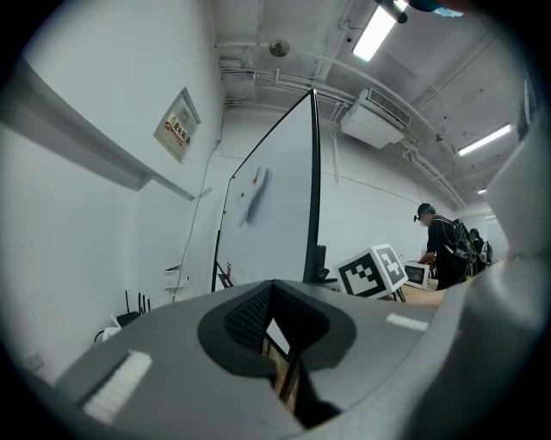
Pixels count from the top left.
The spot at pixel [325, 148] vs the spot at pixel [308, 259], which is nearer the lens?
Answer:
spot at pixel [308, 259]
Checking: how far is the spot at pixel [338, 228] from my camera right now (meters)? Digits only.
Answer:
1.73
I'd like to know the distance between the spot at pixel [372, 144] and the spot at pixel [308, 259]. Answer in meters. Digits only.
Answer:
2.70
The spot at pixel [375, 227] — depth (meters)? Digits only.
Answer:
1.83
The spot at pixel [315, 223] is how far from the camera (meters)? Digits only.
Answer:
0.29
